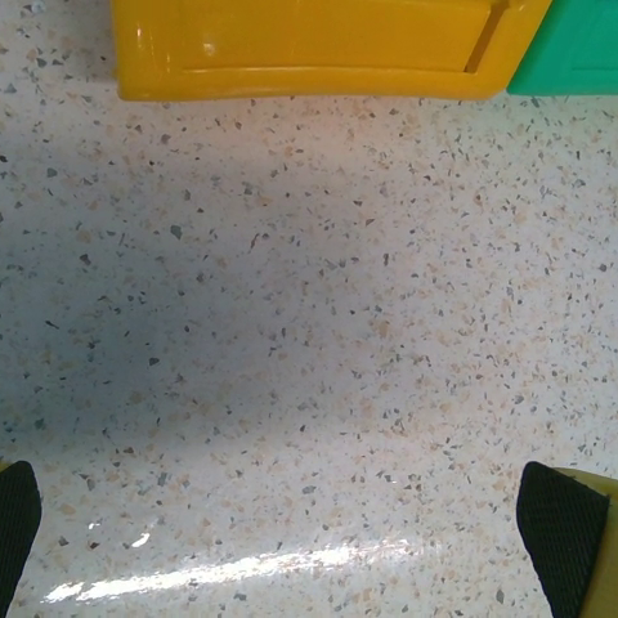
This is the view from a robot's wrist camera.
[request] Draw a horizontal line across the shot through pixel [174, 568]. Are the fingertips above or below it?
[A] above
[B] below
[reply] [A]
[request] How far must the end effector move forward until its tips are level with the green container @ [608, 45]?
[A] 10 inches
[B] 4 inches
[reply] [B]
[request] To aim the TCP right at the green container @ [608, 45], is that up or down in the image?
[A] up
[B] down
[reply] [A]
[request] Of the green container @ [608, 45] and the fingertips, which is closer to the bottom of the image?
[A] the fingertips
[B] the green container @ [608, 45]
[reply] [A]
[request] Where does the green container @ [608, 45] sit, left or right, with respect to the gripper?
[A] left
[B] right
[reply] [B]
